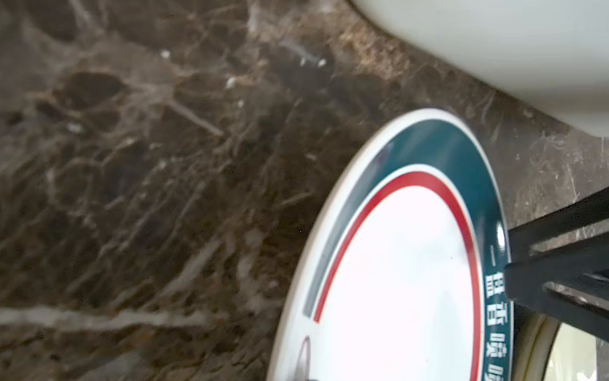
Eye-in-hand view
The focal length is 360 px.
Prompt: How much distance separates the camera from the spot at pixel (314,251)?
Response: The distance between the lens and the spot at pixel (314,251) is 8.3 centimetres.

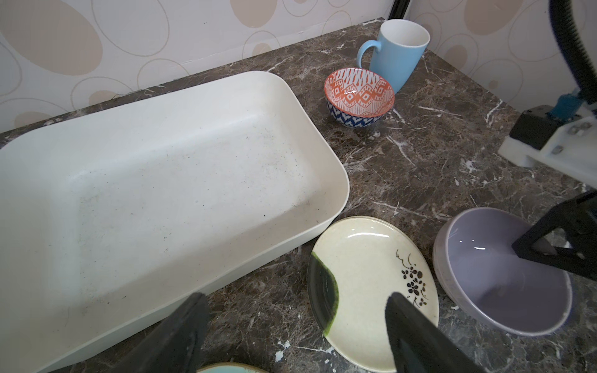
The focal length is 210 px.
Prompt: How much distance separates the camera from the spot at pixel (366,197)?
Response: The distance between the lens and the spot at pixel (366,197) is 32.2 centimetres.

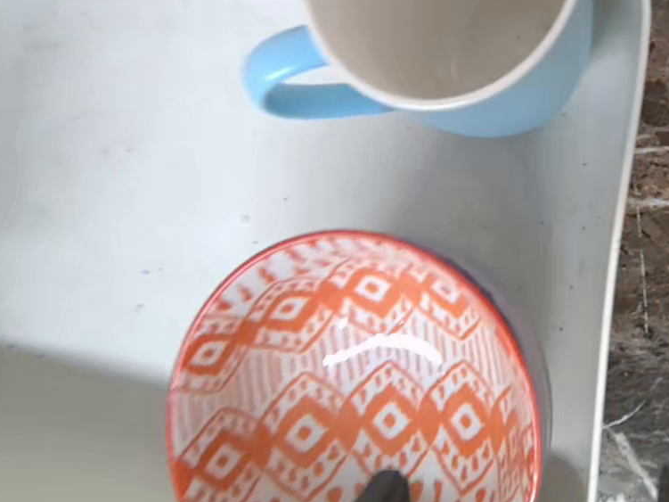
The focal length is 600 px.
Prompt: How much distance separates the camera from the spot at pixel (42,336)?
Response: The distance between the lens and the spot at pixel (42,336) is 37.3 centimetres.

